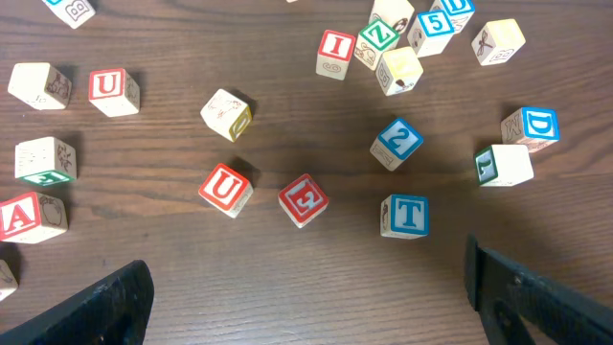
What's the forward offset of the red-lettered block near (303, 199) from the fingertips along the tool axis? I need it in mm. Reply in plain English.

The axial distance from the jaws to the red-lettered block near (303, 199) is 140 mm.

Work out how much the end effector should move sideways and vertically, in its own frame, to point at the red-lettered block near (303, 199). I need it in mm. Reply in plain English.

The sideways and vertical offset from the gripper's axis to the red-lettered block near (303, 199) is 1 mm left and 50 mm down.

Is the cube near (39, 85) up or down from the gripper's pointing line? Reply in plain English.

For pointing at the cube near (39, 85), the required vertical shift in the end effector's frame is up.

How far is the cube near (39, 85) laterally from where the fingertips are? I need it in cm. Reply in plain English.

Seen from the wrist camera, the cube near (39, 85) is offset from the fingertips by 23.1 cm left.

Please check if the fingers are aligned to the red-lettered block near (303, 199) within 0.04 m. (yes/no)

No.

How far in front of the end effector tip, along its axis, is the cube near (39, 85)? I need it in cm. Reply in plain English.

Only counting the approach direction, the cube near (39, 85) is forward of the fingertip plane by 20.1 cm.

